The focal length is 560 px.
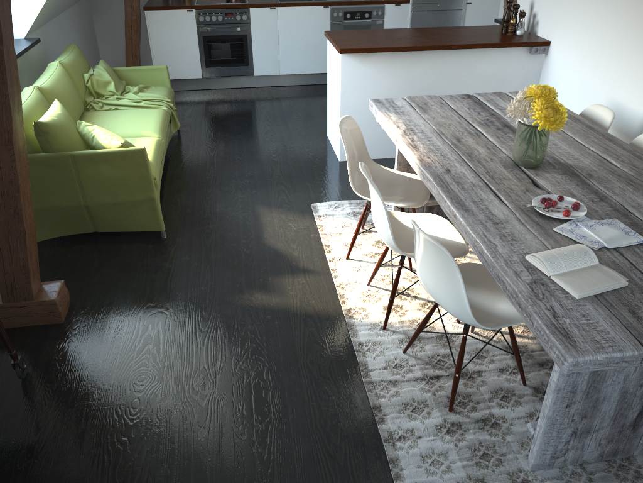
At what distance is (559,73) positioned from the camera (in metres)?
4.27

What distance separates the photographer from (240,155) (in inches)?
188

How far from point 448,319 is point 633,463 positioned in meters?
1.02

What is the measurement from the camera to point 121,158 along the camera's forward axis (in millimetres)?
3285

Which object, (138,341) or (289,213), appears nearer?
(138,341)

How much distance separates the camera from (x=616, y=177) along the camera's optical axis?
2.48 meters

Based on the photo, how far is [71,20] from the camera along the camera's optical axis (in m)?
5.65

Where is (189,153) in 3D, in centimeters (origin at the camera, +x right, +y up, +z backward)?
(-114, 76, -481)

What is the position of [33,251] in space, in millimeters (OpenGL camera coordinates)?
(-1406, -48, -2720)

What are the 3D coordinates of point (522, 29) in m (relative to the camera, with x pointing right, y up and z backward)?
(1.62, 1.70, -4.49)

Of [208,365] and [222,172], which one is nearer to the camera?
[208,365]

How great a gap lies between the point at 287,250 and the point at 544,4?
292 centimetres

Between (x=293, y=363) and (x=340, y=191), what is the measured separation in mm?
1842

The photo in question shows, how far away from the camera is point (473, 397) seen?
240 centimetres

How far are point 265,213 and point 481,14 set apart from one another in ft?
13.9

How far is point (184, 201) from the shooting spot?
4.03 m

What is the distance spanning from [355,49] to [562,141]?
1.86 meters

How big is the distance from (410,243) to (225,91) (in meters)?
4.34

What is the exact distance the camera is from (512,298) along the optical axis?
5.86ft

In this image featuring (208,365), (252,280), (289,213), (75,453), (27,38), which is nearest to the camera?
(75,453)

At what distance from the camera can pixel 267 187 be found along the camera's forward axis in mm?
4219

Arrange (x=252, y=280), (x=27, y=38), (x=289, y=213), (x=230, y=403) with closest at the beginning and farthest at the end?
(x=230, y=403) → (x=252, y=280) → (x=289, y=213) → (x=27, y=38)

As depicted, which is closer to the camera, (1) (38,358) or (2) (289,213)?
(1) (38,358)
